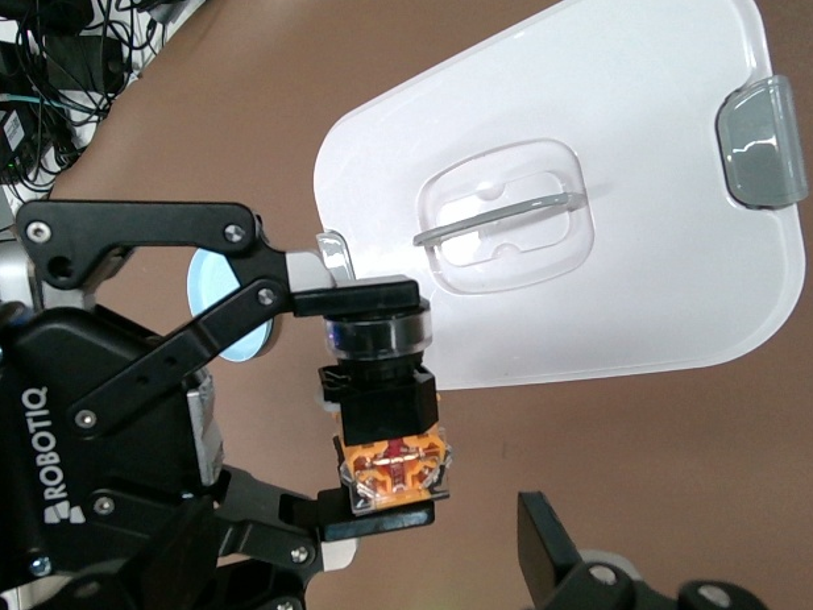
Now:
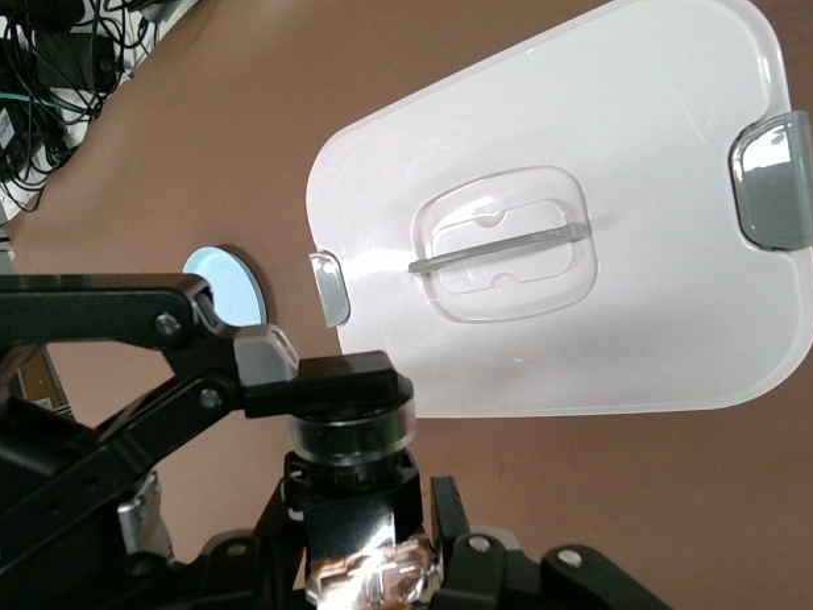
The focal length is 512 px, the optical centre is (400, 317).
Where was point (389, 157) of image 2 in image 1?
[393, 137]
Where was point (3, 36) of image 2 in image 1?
[14, 40]
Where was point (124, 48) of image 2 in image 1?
[132, 49]
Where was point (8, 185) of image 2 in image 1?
[17, 186]
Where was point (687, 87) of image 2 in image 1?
[674, 58]
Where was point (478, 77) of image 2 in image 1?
[478, 56]
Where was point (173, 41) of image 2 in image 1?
[180, 41]
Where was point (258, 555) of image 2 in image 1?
on the gripper
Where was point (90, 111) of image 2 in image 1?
[98, 111]
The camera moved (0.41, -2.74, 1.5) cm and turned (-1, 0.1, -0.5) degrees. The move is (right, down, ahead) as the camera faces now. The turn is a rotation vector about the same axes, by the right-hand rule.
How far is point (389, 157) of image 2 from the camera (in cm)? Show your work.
In image 1: (393, 137)
Lens distortion: small
Without the rotation = (393, 137) rotated by (1, -0.1, 0.5) degrees = (394, 127)
Parallax in y = 127 - 157 = -30 px
Pixels from centre = 127 - 317 = -190 px
Depth = (focal length * move down - pixels from centre * move ahead) / parallax = (512 * (-2.74) - (-190) * 1.5) / (-30) = (-1402.88 - (-285)) / (-30) = -1117.88 / (-30) = 37.3 cm
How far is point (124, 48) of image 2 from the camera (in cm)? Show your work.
In image 1: (132, 49)
Lens distortion: small
Without the rotation = (132, 49) rotated by (1, -0.1, 0.5) degrees = (131, 35)
Parallax in y = 35 - 48 = -13 px
Pixels from centre = 35 - 317 = -282 px
Depth = (focal length * move down - pixels from centre * move ahead) / parallax = (512 * (-2.74) - (-282) * 1.5) / (-13) = (-1402.88 - (-423)) / (-13) = -979.88 / (-13) = 75.4 cm
